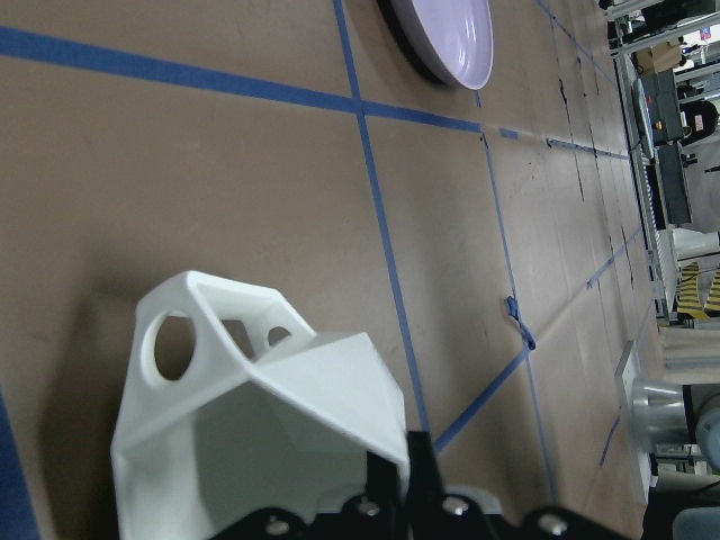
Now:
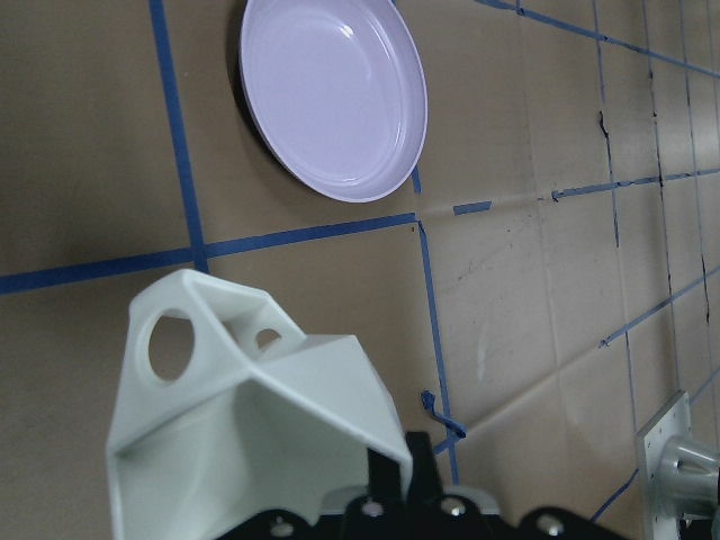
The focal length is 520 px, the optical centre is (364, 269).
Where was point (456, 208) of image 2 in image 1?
[501, 130]
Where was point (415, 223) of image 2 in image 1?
[481, 134]
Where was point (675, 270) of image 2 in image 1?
[611, 233]
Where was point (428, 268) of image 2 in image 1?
[492, 179]
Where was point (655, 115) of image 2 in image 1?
[585, 95]
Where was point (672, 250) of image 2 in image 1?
[608, 215]
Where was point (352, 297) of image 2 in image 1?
[455, 190]
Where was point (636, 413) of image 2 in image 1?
[612, 354]
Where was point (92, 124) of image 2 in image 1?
out of view
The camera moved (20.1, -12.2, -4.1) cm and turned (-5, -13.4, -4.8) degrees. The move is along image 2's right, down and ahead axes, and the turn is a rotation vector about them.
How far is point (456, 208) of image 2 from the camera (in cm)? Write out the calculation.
In image 1: (501, 130)
Lens distortion: small
Corrected for the turn = (501, 130) rotated by (5, 13.4, 4.8) degrees = (664, 82)
Parallax in x = 664 - 456 = 208 px
Pixels from centre = 664 - 364 = 300 px
Depth = (focal length * move right - pixels from centre * move ahead) / parallax = (520 * 20.1 - 300 * (-4.1)) / 208 = (10452 - (-1230)) / 208 = 11682 / 208 = 56.2 cm
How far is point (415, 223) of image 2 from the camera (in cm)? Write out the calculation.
In image 1: (481, 134)
Lens distortion: small
Corrected for the turn = (481, 134) rotated by (5, 13.4, 4.8) degrees = (639, 87)
Parallax in x = 639 - 415 = 224 px
Pixels from centre = 639 - 364 = 275 px
Depth = (focal length * move right - pixels from centre * move ahead) / parallax = (520 * 20.1 - 275 * (-4.1)) / 224 = (10452 - (-1127.5)) / 224 = 11579.5 / 224 = 51.7 cm
